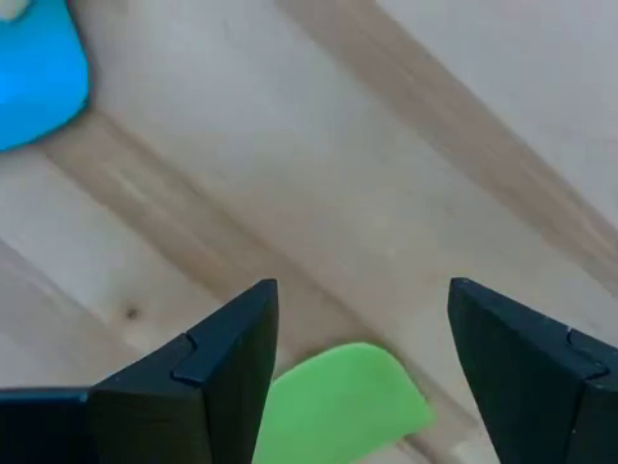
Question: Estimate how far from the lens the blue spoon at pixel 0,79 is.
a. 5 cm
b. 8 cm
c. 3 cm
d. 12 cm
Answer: d. 12 cm

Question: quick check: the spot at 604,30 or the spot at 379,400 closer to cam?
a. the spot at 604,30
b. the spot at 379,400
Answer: a. the spot at 604,30

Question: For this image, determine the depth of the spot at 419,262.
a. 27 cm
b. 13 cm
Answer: b. 13 cm

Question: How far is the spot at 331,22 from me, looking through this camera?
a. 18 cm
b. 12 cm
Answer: b. 12 cm

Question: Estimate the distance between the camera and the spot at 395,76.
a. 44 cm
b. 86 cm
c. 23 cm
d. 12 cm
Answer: d. 12 cm

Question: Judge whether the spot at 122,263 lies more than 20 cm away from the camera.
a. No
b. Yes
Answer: a. No

